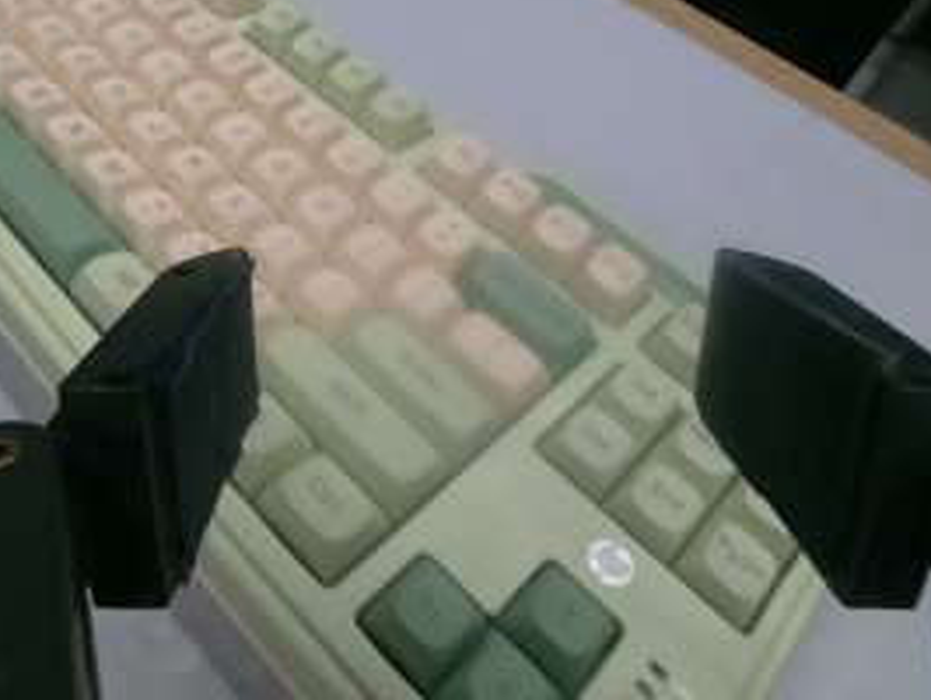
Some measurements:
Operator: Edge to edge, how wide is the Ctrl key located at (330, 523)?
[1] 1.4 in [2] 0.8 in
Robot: [2]
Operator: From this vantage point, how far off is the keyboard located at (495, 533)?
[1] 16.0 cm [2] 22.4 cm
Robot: [1]
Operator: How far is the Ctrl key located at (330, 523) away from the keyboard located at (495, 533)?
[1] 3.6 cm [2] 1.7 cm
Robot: [1]
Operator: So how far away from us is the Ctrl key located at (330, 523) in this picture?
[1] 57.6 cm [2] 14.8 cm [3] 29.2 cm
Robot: [2]
